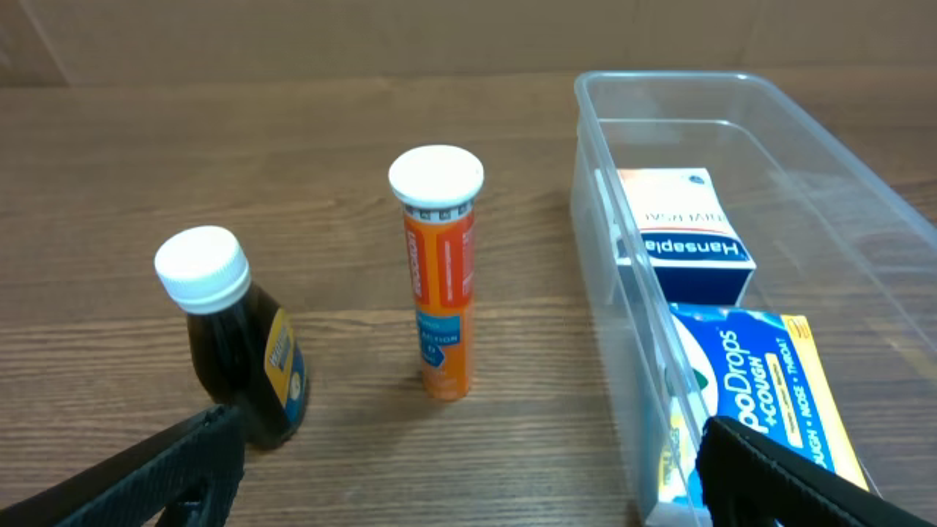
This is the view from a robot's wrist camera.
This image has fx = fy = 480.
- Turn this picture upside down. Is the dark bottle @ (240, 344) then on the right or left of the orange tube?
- right
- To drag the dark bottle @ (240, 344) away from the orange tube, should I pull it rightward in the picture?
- no
